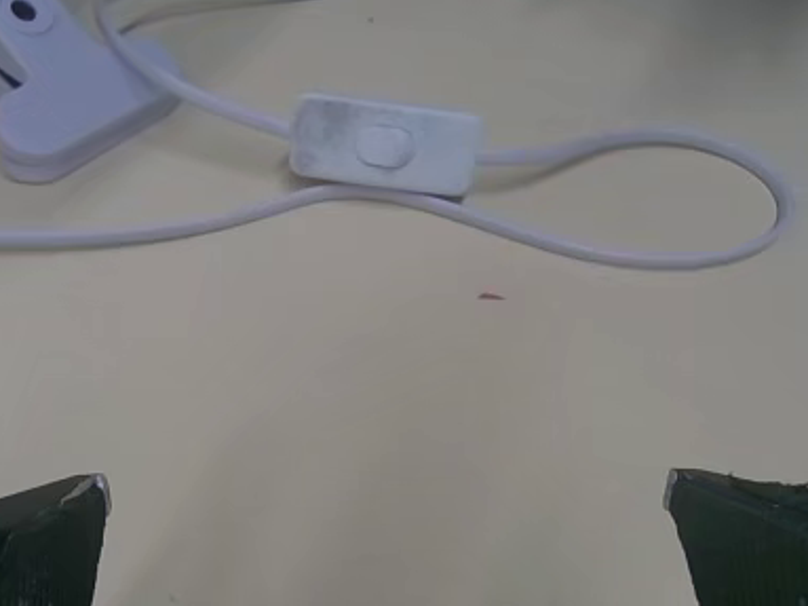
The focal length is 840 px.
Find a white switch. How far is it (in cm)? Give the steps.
Position in the image: (372, 144)
Opposite edges: (293, 133), (475, 156)
Apparent span = sqrt((475 - 293)^2 + (156 - 133)^2) = 183 px
Actual span ≈ 5.5 cm
Distance = focal length * actual span / apparent span = 840 * 5.5 / 183 = 25.2 cm
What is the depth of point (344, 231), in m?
0.249
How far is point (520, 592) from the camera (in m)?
0.173
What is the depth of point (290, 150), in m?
0.252
